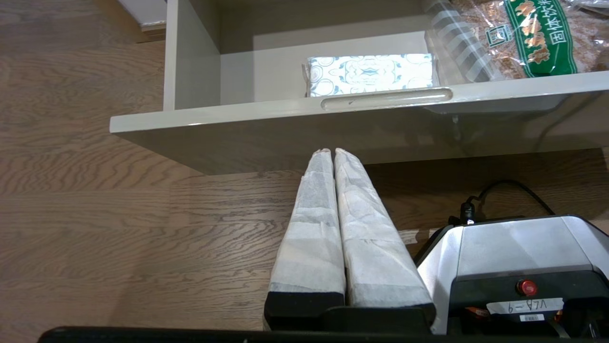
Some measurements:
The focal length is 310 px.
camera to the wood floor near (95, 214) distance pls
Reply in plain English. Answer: The wood floor near (95, 214) has a depth from the camera of 959 millimetres.
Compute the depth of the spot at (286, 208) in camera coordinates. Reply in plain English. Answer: The spot at (286, 208) lies at roughly 891 millimetres from the camera.
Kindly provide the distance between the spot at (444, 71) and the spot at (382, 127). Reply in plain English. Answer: The direct distance between the spot at (444, 71) and the spot at (382, 127) works out to 238 millimetres.
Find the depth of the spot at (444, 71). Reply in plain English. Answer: In this image, the depth of the spot at (444, 71) is roughly 500 millimetres.
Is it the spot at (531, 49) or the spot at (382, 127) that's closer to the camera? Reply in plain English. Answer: For the spot at (531, 49) versus the spot at (382, 127), closer to the camera is the spot at (382, 127).
